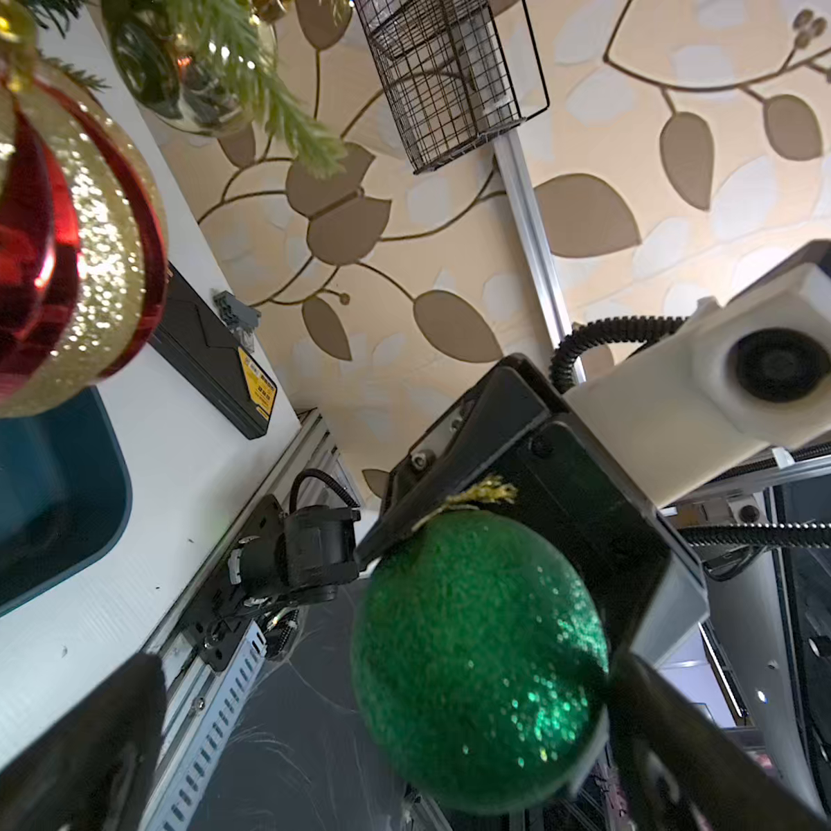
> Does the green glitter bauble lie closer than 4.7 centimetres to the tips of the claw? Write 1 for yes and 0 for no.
1
